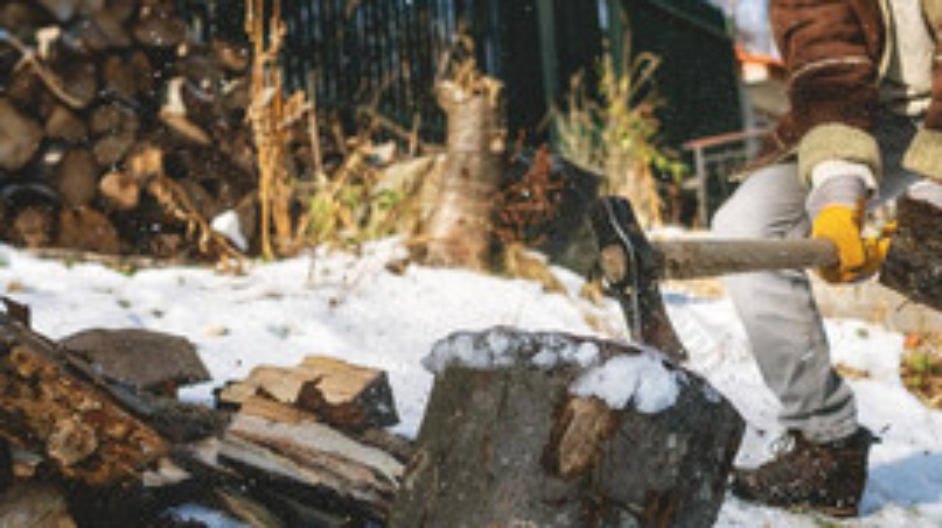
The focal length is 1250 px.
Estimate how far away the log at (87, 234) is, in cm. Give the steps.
Endpoints: (55, 237), (120, 237)
Real size ≈ 25.5 cm
Apparent size = 120 - 55 = 65 px
Distance = focal length · real size / apparent size = 1250 · 25.5 / 65 = 490.4 cm
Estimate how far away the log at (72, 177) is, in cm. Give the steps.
Endpoints: (71, 147), (71, 206)
Real size ≈ 23.2 cm
Apparent size = 206 - 147 = 59 px
Distance = focal length · real size / apparent size = 1250 · 23.2 / 59 = 491.5 cm
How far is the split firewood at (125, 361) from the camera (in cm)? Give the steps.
Endpoints: (60, 342), (209, 374)
Real size ≈ 35.3 cm
Apparent size = √((209 - 60)² + (374 - 342)²) = 152 px
Distance = focal length · real size / apparent size = 1250 · 35.3 / 152 = 290.3 cm
